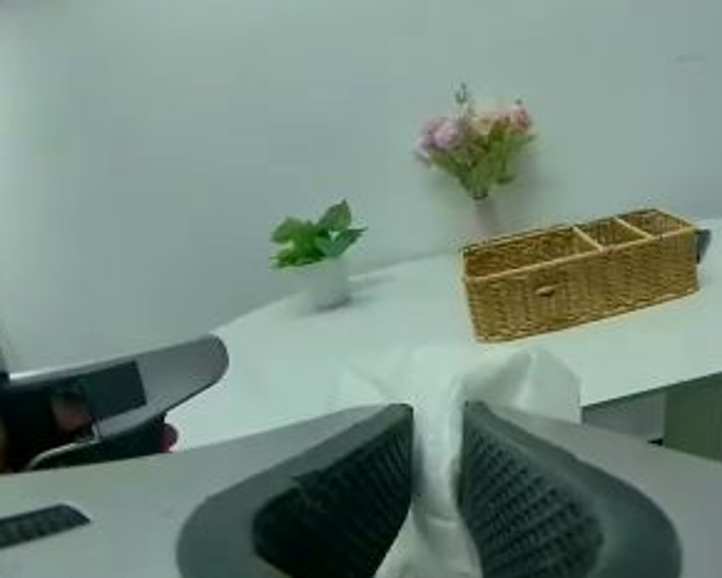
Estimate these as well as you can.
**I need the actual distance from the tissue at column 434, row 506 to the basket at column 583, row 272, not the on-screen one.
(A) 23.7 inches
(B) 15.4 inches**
(B) 15.4 inches

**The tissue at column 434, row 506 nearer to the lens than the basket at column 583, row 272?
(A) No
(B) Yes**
(B) Yes

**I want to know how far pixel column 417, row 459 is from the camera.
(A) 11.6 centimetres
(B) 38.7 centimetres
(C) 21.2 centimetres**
(A) 11.6 centimetres

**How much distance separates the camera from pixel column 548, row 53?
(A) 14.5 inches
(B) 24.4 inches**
(B) 24.4 inches

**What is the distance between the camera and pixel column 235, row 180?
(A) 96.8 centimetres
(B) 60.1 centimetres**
(A) 96.8 centimetres

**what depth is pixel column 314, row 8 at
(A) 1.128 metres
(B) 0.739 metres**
(B) 0.739 metres

